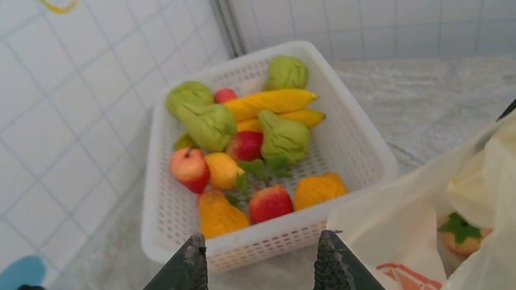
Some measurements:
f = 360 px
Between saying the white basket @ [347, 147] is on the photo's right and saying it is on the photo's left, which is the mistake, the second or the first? The second.
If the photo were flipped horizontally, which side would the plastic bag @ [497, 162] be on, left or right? Left.
